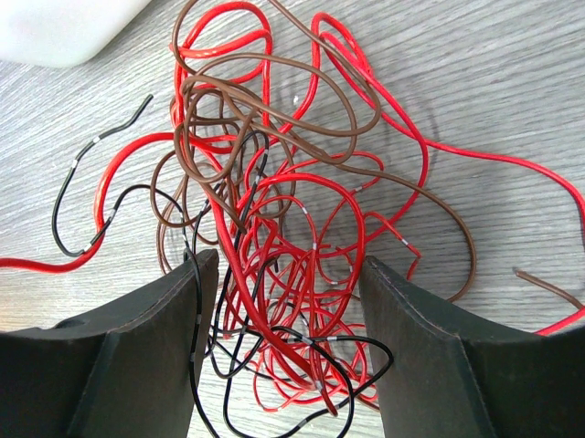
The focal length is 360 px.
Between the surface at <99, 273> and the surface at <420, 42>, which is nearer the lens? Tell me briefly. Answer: Closer: the surface at <420, 42>
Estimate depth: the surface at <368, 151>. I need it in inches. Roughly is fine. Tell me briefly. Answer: 6 inches, roughly.
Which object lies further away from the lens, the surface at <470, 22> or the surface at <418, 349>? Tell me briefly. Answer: The surface at <470, 22>, by depth.
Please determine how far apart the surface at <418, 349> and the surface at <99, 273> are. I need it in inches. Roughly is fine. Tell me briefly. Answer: Close to 9 inches.
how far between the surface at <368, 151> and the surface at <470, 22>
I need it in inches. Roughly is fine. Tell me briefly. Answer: Looks like 2 inches.
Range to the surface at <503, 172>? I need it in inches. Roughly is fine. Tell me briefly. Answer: 5 inches from the camera.
